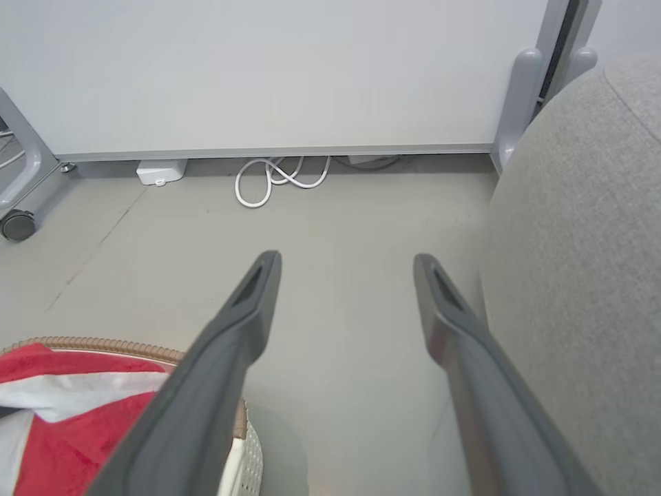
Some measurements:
sensor-to-pixel (569,310) distance: 185 mm.
pixel (416,374)–pixel (569,310) distance: 273 mm.
extra camera distance pixel (1,395) compared to pixel (206,344): 243 mm.
pixel (230,148) range from camera: 680 mm.
Distance (pixel (307,199), pixel (230,148)): 184 mm.
pixel (510,257) depth from viewpoint: 280 mm.
pixel (1,395) to pixel (206,344) dist: 392 mm.
